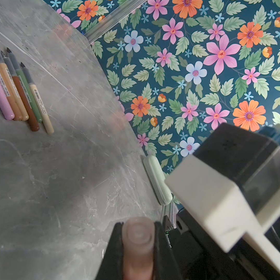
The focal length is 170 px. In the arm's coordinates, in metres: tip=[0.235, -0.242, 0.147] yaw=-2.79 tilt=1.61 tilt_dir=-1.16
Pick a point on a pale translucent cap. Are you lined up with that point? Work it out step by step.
Pale translucent cap: pixel (138, 259)
Going straight down, the gripper lands at: (138, 234)
Gap right in the image ≈ -0.012 m
Gap up in the image ≈ -0.022 m
Image right, in the arm's axes = (cos(yaw), sin(yaw)) = (cos(-2.79), sin(-2.79)) = (-0.939, -0.344)
Image up, in the arm's axes = (-sin(yaw), cos(yaw)) = (0.344, -0.939)
Move = gap right * image right + gap up * image up = -0.012 * (-0.939, -0.344) + (-0.022) * (0.344, -0.939) = (0.004, 0.025) m
Goal = tip + move = (0.235, -0.242) + (0.004, 0.025) = (0.239, -0.217) m
Distance to move = sqrt(0.004^2 + 0.025^2) = 0.025 m
Lined up (within 0.02 m)? 0.025 >= 0.02, so no
